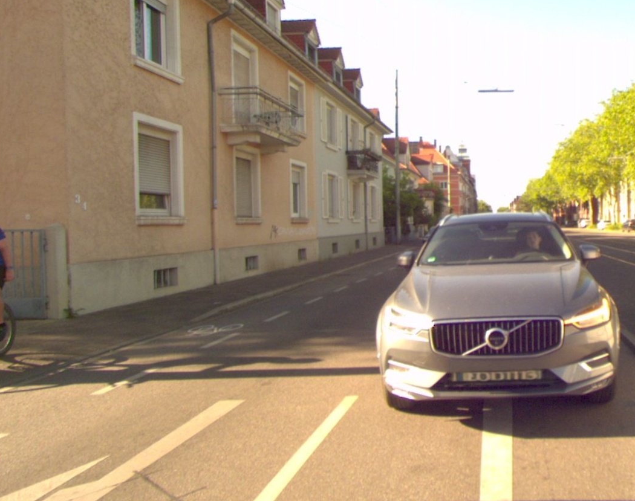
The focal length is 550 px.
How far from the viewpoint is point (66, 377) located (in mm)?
8036

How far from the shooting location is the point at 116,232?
481 inches

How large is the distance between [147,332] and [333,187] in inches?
642

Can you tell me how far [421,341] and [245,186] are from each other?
1449 centimetres

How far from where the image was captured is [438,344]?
3722 mm

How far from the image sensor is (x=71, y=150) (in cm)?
1119

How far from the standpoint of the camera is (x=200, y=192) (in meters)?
15.0

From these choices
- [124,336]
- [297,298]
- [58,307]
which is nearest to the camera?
[124,336]

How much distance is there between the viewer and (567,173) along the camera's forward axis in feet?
222

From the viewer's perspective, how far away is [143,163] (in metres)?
13.3

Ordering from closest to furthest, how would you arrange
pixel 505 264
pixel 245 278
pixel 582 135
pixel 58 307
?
pixel 505 264
pixel 58 307
pixel 245 278
pixel 582 135

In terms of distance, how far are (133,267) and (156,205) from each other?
6.95 feet

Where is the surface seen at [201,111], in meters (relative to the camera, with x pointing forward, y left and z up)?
(14.96, 2.58, 3.44)

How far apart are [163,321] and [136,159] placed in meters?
3.72

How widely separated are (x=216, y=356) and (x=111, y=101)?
245 inches

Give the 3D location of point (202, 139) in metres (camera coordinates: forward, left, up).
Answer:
(15.11, 2.55, 2.77)

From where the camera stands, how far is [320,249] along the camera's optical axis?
23285 millimetres

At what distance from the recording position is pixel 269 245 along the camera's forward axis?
18760mm

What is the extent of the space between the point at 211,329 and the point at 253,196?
8.16 meters

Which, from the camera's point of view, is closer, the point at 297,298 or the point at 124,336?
the point at 124,336

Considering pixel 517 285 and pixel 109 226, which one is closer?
pixel 517 285

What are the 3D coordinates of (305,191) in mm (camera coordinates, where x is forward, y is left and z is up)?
(22025, 196, 2261)

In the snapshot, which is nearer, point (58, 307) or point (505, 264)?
point (505, 264)
